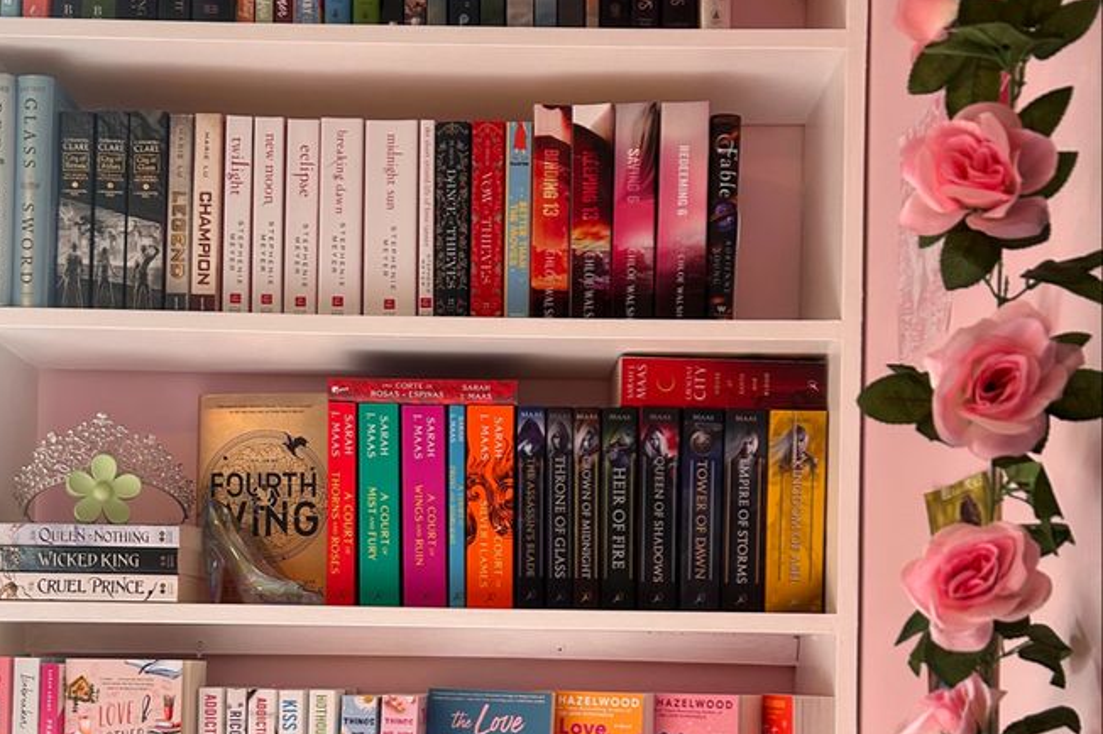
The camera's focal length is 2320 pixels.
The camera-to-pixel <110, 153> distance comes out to 2.34 meters.
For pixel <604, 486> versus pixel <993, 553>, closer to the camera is pixel <993, 553>.
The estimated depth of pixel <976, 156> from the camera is 1.83 meters.
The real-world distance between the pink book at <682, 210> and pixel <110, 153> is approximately 0.58 meters.
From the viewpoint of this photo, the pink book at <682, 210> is 2.32 meters away.
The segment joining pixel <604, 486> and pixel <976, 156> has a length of 0.60 meters.
